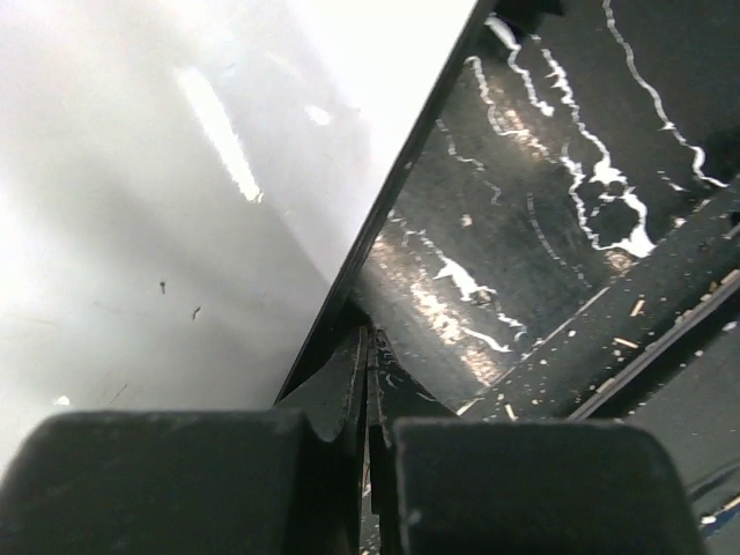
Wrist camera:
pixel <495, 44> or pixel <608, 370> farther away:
pixel <608, 370>
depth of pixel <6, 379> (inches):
5.8
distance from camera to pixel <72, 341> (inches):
5.8
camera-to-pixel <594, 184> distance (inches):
6.3
